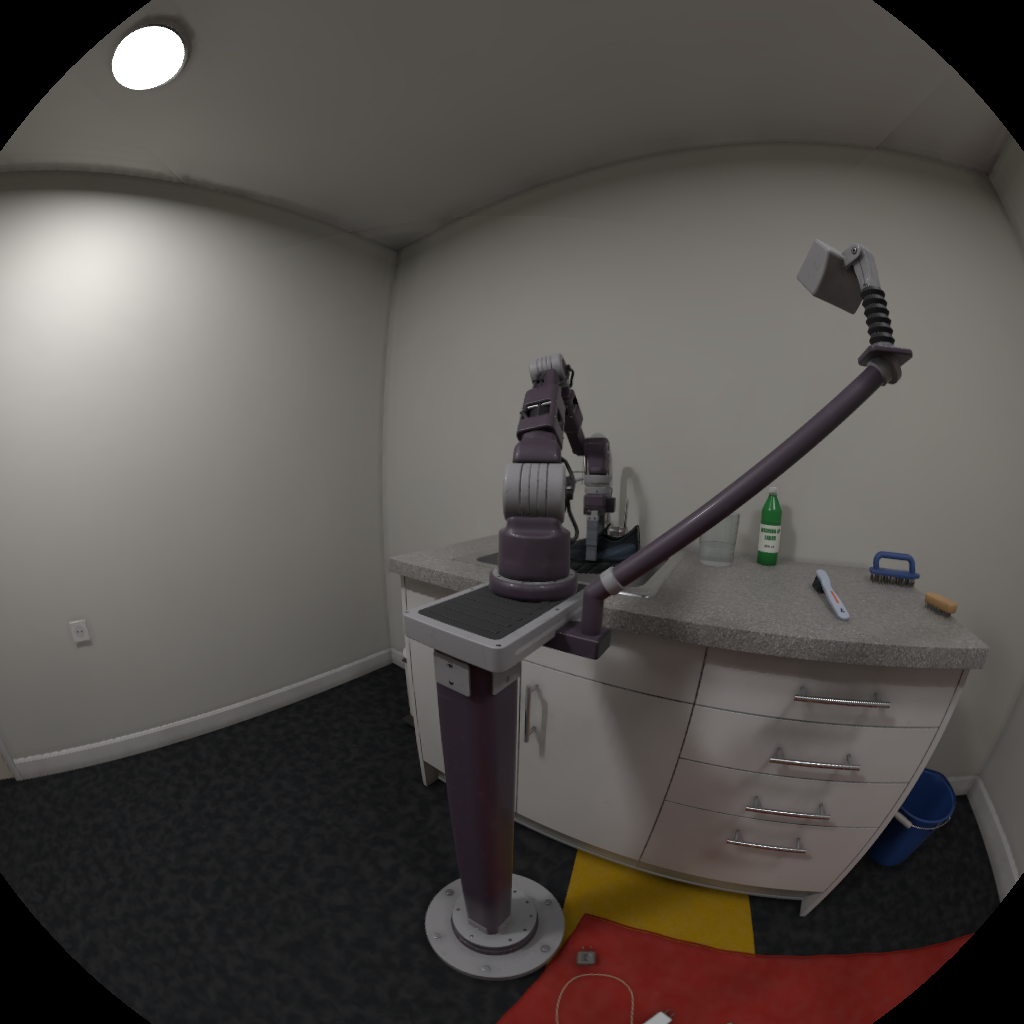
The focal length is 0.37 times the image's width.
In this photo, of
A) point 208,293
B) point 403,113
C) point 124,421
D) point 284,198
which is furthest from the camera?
point 284,198

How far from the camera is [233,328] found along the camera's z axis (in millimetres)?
1186

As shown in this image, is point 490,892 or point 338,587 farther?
point 338,587

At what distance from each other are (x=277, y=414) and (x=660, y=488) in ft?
5.30

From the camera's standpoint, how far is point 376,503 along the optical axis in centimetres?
197.0

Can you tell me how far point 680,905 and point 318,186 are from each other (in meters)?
2.98

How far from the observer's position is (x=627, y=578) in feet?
1.31

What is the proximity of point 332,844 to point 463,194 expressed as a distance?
8.717ft

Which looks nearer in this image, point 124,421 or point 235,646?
point 124,421

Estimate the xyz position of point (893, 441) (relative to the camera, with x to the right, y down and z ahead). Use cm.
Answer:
(114.3, -21.1, 70.2)

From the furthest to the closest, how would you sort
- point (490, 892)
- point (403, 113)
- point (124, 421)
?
1. point (124, 421)
2. point (403, 113)
3. point (490, 892)

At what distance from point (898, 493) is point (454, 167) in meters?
2.05

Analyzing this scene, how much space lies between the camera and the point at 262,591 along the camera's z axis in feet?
4.72

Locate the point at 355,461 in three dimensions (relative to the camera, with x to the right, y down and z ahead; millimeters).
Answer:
(-813, -262, 1834)

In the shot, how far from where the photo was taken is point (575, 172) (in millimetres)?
1160

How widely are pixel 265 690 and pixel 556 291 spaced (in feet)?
7.27

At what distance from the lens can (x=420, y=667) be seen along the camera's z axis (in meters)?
1.04

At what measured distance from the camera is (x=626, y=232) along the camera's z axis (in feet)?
3.63

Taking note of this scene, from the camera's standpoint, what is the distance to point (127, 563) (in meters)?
0.91

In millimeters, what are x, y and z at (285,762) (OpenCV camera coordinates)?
(-925, 1023, 1107)

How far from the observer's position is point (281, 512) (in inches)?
59.47

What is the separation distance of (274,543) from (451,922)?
160.4cm

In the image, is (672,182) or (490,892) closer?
(490,892)
